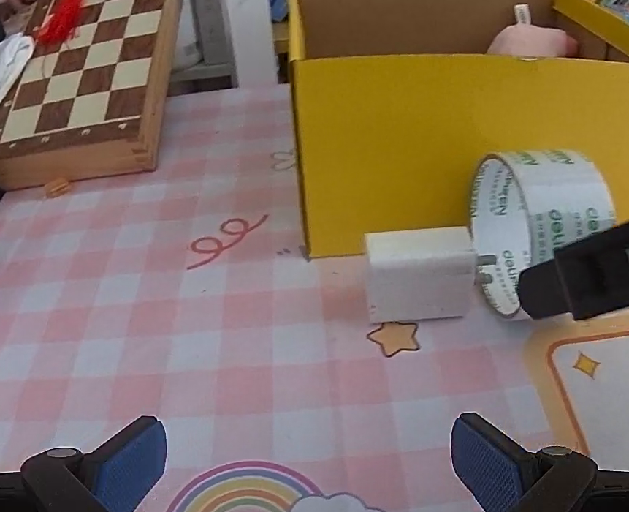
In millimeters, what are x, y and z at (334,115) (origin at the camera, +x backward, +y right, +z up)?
(-257, 10, 68)

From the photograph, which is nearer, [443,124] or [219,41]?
[443,124]

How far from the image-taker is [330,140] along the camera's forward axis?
26.6 cm

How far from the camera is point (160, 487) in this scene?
206 mm

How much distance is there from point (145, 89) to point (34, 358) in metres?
0.221

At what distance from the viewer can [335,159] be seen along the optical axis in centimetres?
27.3

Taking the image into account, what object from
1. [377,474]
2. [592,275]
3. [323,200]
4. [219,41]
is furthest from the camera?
[219,41]

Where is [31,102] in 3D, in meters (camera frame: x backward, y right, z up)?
(-0.395, -0.232, 0.130)

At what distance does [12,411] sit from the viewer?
0.238 metres

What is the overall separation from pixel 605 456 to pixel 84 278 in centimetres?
30.1

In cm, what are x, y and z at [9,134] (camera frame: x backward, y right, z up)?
(-38.2, -24.3, 10.1)

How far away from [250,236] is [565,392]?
8.00 inches

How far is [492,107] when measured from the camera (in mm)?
254

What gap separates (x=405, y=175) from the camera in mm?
279

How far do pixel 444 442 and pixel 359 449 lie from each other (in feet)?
0.120

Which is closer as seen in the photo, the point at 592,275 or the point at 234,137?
the point at 592,275

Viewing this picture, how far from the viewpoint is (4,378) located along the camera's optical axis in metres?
0.255

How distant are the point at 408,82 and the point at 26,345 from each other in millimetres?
246

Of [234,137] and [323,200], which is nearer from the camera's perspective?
[323,200]

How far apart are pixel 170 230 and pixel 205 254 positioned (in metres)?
0.041

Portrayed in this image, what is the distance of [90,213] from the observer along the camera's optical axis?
0.370 m

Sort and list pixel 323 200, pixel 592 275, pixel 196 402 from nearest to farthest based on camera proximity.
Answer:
pixel 592 275
pixel 196 402
pixel 323 200

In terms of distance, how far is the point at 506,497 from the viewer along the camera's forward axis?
98 mm
